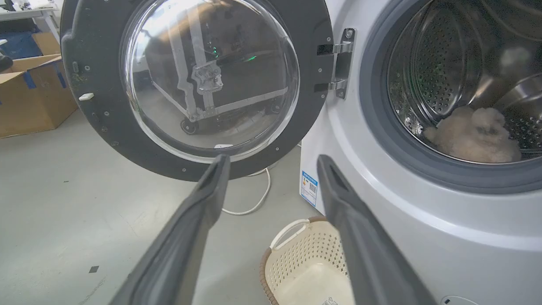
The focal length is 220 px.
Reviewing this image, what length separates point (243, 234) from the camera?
67.2 cm

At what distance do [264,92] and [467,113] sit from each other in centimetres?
52.9

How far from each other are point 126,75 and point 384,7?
436 millimetres

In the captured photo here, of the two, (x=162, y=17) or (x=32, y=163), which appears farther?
(x=32, y=163)

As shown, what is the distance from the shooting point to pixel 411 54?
2.110ft

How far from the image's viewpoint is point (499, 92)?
1.710 ft

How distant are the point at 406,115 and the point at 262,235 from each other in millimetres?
573

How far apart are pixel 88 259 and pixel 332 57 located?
0.854 metres

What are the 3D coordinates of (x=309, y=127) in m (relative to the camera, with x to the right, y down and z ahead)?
(0.085, -0.055, 0.483)

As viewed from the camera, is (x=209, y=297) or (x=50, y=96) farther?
(x=50, y=96)

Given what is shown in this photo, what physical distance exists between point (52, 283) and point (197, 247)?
0.812m

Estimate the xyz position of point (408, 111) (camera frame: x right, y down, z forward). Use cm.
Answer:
(41.8, -12.5, 65.3)

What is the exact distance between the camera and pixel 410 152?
1.361 feet

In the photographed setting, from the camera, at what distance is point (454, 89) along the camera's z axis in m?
0.603

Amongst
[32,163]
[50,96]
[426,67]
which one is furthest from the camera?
[50,96]

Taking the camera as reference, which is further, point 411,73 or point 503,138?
point 411,73

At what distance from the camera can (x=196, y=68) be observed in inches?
13.35

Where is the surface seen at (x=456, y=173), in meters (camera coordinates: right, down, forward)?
(0.311, 0.036, 0.355)

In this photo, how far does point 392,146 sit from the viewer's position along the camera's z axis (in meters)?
0.429

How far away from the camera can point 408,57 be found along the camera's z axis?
25.17 inches

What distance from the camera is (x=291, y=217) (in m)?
0.717

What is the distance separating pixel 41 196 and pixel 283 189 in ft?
3.284

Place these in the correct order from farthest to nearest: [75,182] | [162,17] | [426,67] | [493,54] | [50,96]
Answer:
[50,96] > [75,182] > [426,67] > [493,54] > [162,17]
